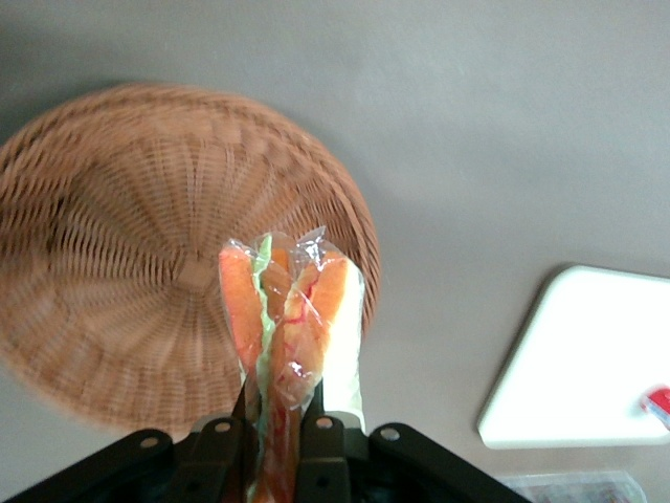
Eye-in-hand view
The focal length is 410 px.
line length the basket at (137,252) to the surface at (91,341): 8.9 centimeters
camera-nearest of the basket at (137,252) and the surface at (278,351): the surface at (278,351)
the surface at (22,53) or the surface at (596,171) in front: the surface at (22,53)
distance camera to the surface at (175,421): 35.6 centimeters
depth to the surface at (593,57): 34.5 centimeters
